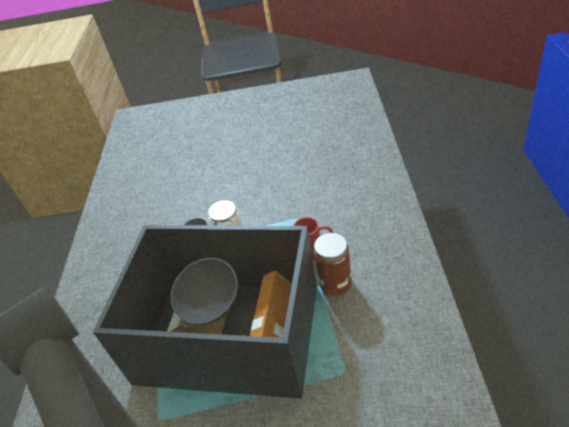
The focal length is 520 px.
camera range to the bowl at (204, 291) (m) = 1.20
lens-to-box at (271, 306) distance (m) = 1.18
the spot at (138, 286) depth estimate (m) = 1.20
